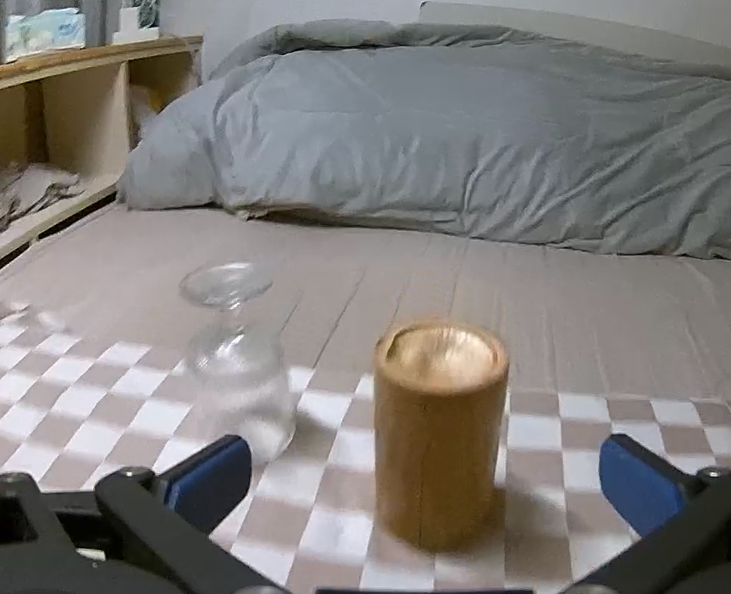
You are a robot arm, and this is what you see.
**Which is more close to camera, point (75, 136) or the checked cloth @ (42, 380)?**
The checked cloth @ (42, 380) sits closer.

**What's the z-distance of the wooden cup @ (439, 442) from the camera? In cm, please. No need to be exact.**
Somewhere near 26cm.

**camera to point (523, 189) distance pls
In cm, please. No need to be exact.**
Depth: 92cm.

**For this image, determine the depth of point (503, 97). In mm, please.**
Close to 987mm.

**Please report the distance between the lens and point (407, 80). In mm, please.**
1028mm, roughly.

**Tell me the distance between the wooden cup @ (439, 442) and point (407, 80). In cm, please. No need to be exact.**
Around 91cm.

